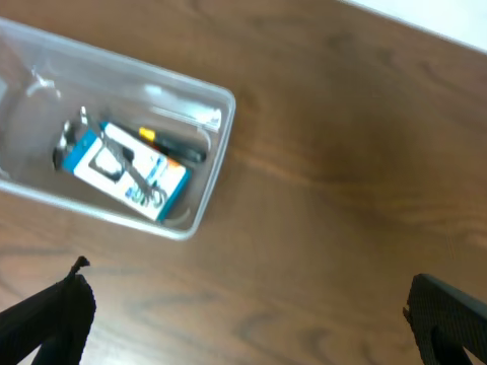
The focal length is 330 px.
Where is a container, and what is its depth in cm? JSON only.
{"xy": [21, 75], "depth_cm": 46.4}
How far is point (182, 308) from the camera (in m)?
0.426
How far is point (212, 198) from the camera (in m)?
0.465
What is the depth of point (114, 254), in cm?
43.1
